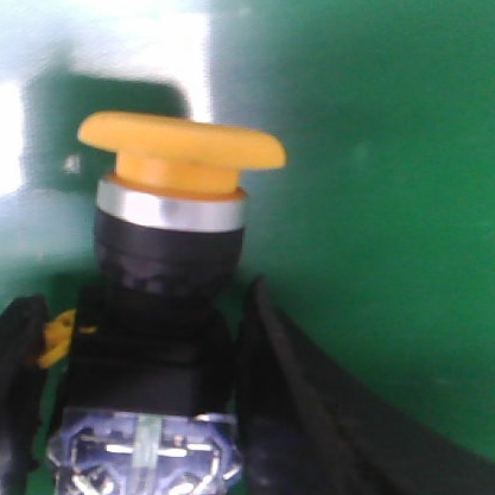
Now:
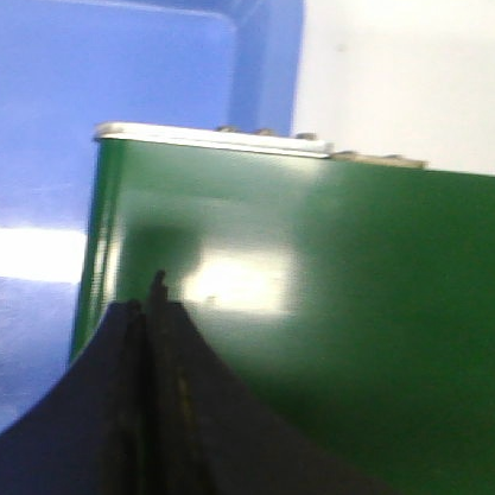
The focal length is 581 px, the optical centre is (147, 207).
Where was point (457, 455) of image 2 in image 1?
out of view
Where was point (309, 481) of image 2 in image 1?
on the gripper
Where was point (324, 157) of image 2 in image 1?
out of view
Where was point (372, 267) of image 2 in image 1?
out of view
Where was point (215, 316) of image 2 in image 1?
out of view
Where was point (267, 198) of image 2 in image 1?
out of view
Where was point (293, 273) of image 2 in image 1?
out of view
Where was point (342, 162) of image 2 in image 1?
out of view
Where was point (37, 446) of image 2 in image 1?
on the gripper
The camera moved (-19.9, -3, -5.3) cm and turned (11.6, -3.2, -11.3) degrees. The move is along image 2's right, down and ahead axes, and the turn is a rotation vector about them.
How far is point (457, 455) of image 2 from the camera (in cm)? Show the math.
In image 1: out of view, so can't triangulate
Depth by eye ≈ 18.9 cm
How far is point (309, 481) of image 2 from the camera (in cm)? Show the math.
In image 1: it moves with the camera, so can't triangulate
Depth by eye ≈ 6.2 cm
